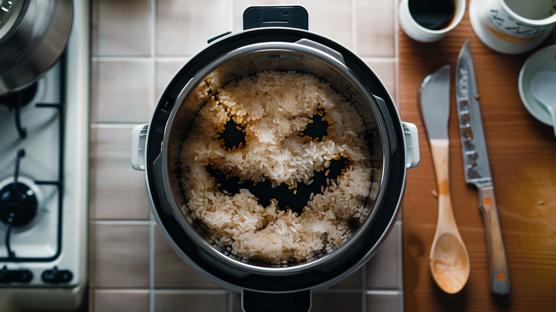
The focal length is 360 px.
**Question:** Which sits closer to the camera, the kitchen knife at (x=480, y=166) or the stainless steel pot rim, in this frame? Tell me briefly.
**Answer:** That would be the stainless steel pot rim.

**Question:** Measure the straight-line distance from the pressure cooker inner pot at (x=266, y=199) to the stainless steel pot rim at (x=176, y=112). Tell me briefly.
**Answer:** Around 13.2 centimeters.

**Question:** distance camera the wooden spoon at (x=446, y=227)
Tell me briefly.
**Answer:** The depth is 40.9 centimeters.

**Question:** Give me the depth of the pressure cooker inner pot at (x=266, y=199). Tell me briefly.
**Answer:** Depth: 38.9 centimeters.

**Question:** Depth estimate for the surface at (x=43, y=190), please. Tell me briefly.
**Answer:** Depth: 42.4 centimeters.

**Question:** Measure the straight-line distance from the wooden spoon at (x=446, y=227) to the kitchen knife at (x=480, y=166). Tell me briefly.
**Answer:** roughly 7.9 centimeters

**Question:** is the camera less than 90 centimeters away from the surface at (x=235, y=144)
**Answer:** Yes

